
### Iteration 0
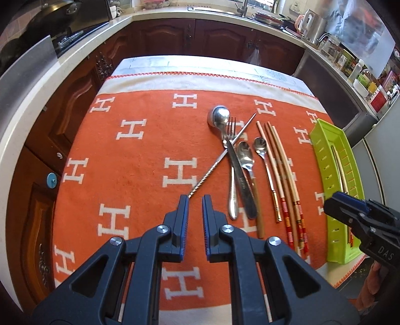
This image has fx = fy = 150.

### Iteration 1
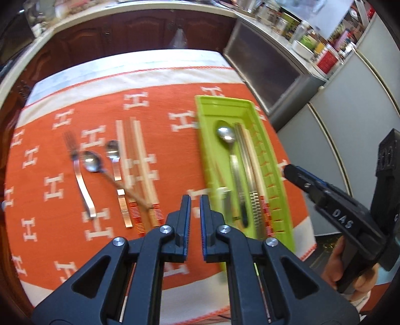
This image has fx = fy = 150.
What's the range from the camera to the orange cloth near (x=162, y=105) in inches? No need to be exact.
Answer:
11
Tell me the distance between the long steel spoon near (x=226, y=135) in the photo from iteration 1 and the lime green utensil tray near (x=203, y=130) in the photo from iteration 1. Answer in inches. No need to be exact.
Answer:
2
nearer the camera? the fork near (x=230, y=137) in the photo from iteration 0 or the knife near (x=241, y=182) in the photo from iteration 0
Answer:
knife
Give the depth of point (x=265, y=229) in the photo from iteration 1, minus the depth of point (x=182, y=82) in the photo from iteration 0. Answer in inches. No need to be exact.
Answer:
-4
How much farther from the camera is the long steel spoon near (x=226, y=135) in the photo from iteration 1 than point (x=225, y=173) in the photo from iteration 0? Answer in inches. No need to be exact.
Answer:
2
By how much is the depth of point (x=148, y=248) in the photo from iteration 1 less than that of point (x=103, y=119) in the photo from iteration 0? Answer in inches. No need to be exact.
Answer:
7
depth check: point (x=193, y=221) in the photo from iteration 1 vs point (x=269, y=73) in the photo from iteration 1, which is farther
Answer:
point (x=269, y=73) in the photo from iteration 1
